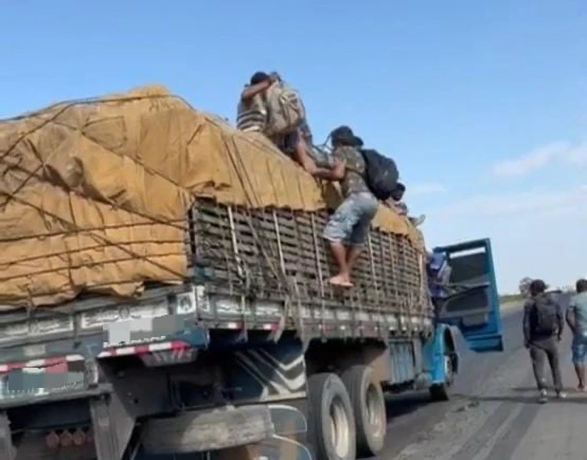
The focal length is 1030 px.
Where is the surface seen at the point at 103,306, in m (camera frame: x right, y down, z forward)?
(-1.29, 0.52, 6.99)

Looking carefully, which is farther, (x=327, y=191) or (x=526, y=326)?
(x=526, y=326)

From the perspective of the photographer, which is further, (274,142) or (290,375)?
(274,142)

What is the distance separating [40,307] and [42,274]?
0.23m

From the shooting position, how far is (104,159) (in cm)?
717

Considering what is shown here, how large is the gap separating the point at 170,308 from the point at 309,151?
175 inches

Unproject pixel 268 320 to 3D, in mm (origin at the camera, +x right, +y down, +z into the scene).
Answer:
(-196, 696, 7941)

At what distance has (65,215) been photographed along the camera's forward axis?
7211 millimetres

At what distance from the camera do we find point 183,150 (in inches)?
287

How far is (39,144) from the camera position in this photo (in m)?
7.36

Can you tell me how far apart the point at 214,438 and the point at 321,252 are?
121 inches

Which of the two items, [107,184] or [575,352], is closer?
[107,184]

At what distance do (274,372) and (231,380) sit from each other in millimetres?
377

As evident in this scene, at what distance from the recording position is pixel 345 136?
35.7 feet

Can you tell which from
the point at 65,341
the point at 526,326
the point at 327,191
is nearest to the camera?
the point at 65,341

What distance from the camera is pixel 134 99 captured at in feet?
24.4

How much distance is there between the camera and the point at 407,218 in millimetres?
14664

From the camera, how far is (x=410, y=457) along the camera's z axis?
1012cm

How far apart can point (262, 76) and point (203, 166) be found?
419 centimetres

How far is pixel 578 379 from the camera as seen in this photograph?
16422mm

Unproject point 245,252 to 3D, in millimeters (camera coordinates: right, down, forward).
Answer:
(-365, 174, 7824)

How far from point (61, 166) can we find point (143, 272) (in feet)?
3.34

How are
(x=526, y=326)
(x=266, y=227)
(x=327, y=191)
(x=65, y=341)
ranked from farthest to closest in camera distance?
(x=526, y=326) → (x=327, y=191) → (x=266, y=227) → (x=65, y=341)
